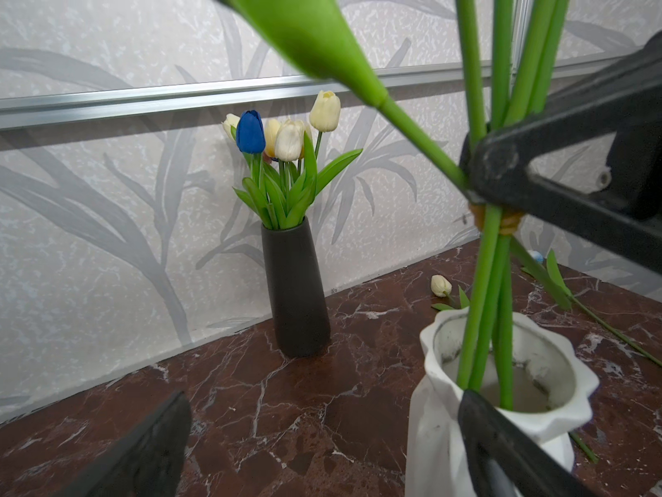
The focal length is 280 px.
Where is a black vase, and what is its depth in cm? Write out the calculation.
Location: (299, 311)
Edges: (269, 294), (321, 284)
Size in pixels = √((321 - 269)² + (294 - 284)²) = 53 px
Physical size ≈ 8.2 cm
Depth = focal length × physical size / size in pixels = 280 × 8.2 / 53 = 43.3 cm
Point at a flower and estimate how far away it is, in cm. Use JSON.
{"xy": [324, 116], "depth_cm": 33.1}
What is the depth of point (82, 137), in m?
0.391
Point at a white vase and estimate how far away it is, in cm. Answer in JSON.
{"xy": [437, 470], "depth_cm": 14.1}
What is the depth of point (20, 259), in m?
0.404
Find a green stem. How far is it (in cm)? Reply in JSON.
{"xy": [484, 264], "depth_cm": 9.9}
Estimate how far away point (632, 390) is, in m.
0.358
